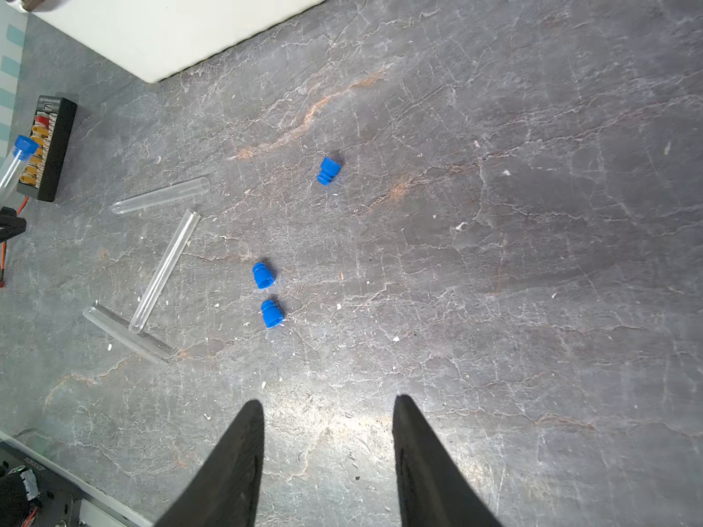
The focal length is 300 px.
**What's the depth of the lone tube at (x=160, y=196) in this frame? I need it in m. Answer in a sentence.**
In camera coordinates, the lone tube at (x=160, y=196) has a depth of 0.324 metres.

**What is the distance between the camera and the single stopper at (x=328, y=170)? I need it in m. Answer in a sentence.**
The photo places the single stopper at (x=328, y=170) at a depth of 0.256 metres.

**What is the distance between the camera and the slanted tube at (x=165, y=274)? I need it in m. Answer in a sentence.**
The estimated depth of the slanted tube at (x=165, y=274) from the camera is 0.319 metres.

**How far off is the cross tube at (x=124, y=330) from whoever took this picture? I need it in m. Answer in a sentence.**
Judging by eye, the cross tube at (x=124, y=330) is 0.324 metres from the camera.

